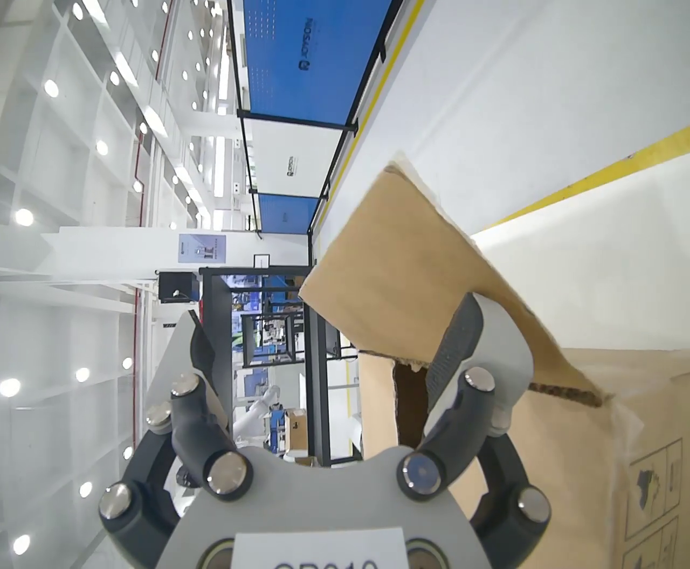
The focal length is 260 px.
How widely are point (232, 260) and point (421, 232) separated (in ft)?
12.811

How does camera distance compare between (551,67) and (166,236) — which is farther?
(166,236)

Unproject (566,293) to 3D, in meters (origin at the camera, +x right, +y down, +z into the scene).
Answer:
(0.223, 0.009, 0.247)

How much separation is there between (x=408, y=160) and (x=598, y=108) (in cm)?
114.5

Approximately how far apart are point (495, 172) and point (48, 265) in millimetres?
4797

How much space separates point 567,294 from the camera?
0.246 metres

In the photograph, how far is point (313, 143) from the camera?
2.757 m

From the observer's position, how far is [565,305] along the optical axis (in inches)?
9.80

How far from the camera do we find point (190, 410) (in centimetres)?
7.1

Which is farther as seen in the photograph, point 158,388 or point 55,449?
point 55,449

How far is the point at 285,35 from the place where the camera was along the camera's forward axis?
170.2 cm

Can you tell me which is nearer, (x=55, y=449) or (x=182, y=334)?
(x=182, y=334)

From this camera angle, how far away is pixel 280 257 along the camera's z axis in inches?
151.95

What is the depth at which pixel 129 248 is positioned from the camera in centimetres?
338.3

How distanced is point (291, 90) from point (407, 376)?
260.0 cm

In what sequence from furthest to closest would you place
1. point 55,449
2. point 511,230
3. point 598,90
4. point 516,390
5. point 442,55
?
point 55,449
point 442,55
point 598,90
point 511,230
point 516,390

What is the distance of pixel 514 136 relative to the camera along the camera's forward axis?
0.976 metres

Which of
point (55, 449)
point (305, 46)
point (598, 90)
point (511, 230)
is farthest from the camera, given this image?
point (55, 449)

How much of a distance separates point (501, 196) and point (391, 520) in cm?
126.5

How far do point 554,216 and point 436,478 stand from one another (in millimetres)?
303

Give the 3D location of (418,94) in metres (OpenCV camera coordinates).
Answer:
(0.506, -1.215, 1.610)

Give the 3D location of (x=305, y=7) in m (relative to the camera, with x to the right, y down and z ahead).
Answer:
(-0.209, -1.768, 1.531)

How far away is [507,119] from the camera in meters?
1.001
